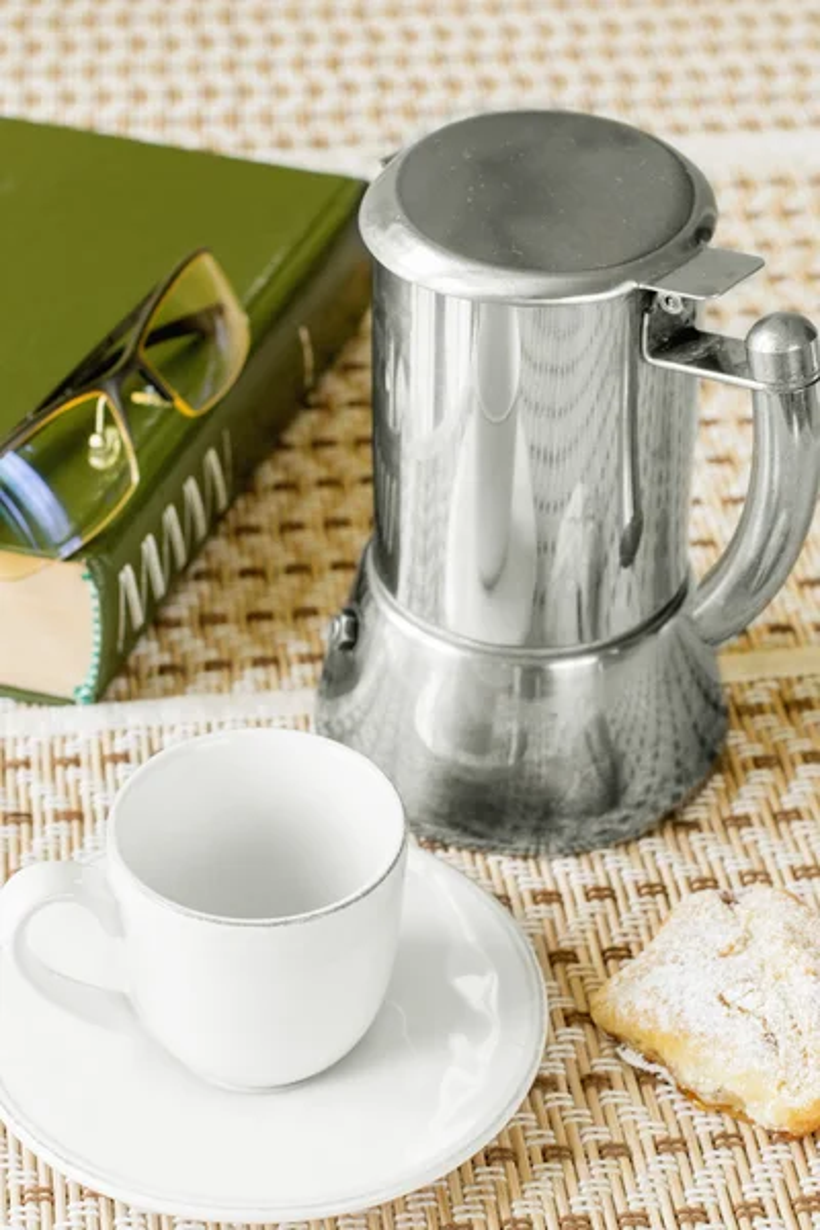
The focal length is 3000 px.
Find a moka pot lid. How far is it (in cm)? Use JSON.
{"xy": [538, 210], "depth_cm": 73.4}
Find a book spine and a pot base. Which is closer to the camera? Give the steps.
Book spine: at (222, 456), depth ~ 88.1 cm
Pot base: at (523, 728), depth ~ 77.9 cm
Comparison: 77.9 < 88.1
Closer to the camera: pot base
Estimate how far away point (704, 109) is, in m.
1.08
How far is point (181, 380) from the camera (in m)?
0.87
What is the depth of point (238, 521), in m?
0.90
